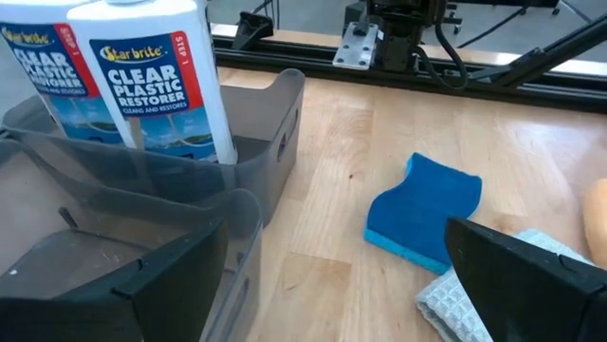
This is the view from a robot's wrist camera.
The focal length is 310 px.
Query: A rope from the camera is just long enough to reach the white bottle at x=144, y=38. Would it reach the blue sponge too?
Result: no
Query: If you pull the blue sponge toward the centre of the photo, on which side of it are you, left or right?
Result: left
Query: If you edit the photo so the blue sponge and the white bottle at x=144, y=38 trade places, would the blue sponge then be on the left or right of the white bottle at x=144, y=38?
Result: left
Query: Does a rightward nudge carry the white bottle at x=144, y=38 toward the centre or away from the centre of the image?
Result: toward the centre
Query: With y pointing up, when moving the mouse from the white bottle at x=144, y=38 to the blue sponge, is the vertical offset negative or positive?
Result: negative
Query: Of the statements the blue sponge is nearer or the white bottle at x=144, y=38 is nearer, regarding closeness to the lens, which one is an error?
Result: the blue sponge is nearer
